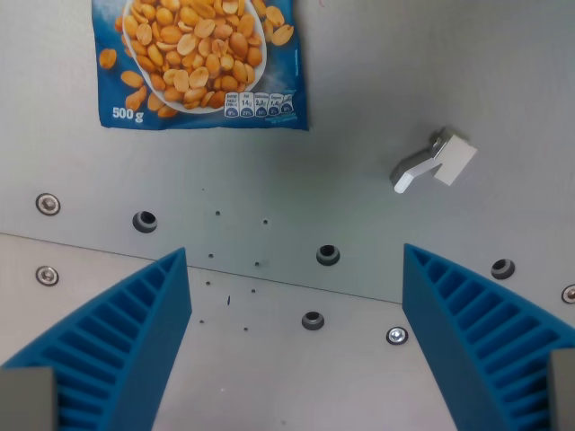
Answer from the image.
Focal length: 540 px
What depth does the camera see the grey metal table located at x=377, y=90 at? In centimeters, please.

I'd say 36.1 centimeters.

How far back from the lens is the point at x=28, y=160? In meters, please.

Depth: 0.387 meters.

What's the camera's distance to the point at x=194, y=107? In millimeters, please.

Around 345 millimeters.

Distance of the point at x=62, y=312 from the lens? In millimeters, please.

Estimated at 435 millimeters.

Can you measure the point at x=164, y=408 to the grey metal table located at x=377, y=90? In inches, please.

Best guess: 12.5 inches.

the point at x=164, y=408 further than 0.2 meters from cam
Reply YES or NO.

YES

